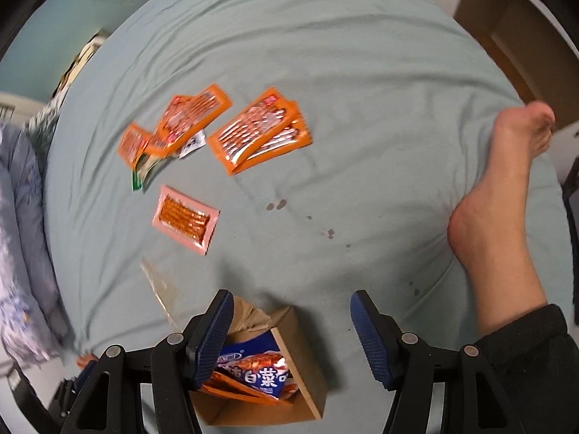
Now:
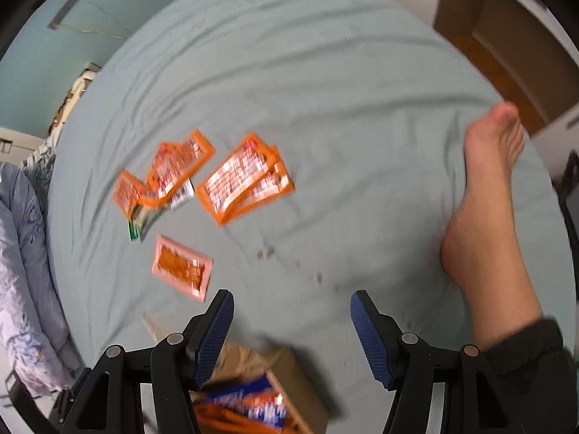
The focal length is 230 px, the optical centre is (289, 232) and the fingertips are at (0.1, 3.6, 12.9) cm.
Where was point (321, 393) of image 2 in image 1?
[322, 359]
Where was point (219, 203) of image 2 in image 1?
[232, 153]
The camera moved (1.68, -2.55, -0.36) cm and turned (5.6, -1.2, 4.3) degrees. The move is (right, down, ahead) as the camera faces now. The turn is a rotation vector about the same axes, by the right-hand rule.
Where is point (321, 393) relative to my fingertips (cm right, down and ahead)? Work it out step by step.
In image 1: (322, 359)
Lens distortion: too large to triangulate
Estimated depth ≈ 24.4 cm
Right of the camera ≈ 4.2 cm
Down from the camera ≈ 21.1 cm
Offset = (right, down, depth) − fingertips = (4.2, 21.1, 24.4) − (0.1, 3.6, 12.9) = (4.1, 17.5, 11.5) cm
Between the fingers? no
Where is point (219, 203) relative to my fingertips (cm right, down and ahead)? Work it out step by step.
In image 1: (232, 153)
Lens distortion: too large to triangulate
Estimated depth ≈ 25.8 cm
Right of the camera ≈ -8.2 cm
Down from the camera ≈ -3.3 cm
Offset = (right, down, depth) − fingertips = (-8.2, -3.3, 25.8) − (0.1, 3.6, 12.9) = (-8.3, -6.9, 12.9) cm
Between the fingers? no
